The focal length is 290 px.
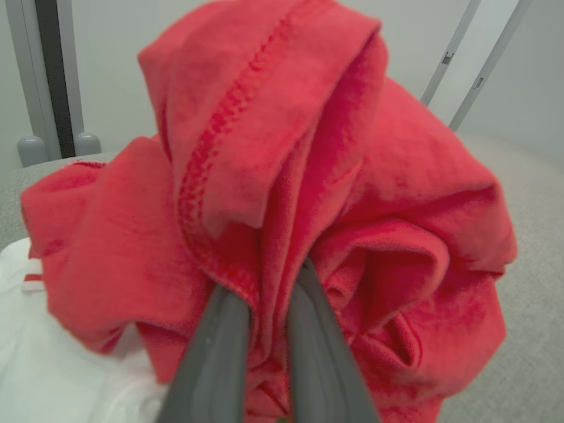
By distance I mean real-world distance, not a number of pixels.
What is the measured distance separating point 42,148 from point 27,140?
0.075 feet

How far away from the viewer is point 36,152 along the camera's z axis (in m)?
0.446

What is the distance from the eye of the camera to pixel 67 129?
0.465 m

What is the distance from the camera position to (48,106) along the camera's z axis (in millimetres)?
431

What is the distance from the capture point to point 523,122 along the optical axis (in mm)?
759

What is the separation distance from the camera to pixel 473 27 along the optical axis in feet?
2.828

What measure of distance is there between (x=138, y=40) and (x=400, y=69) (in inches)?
28.73

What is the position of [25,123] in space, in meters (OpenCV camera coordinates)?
(-0.402, -0.138, 0.421)

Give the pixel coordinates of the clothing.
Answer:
(308, 177)

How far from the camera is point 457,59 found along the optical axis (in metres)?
0.924

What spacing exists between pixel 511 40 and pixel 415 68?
24.3 centimetres

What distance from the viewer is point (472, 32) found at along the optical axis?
0.869 metres

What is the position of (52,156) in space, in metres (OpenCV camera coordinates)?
(-0.395, -0.095, 0.471)

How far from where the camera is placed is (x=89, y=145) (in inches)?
19.41

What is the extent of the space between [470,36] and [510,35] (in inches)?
6.43
